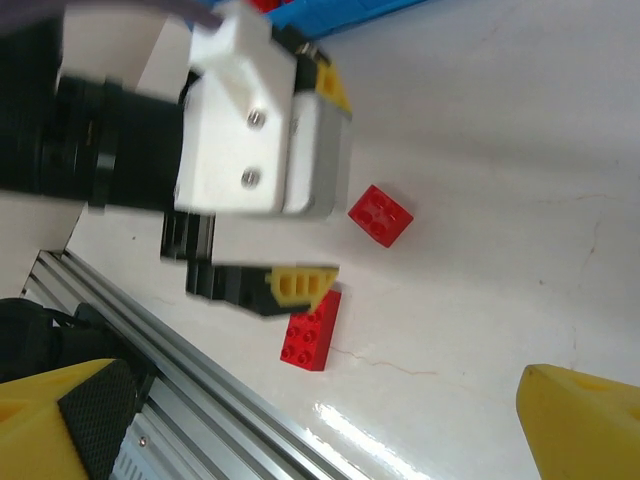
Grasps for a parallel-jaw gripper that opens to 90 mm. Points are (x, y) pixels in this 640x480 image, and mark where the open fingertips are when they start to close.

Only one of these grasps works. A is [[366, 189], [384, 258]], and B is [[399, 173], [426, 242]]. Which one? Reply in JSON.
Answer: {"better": "A", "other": "slips"}

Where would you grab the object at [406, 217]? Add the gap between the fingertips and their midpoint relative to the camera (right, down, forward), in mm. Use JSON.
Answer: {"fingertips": [[361, 244], [405, 191]], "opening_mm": 54, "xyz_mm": [52, -17, 312]}

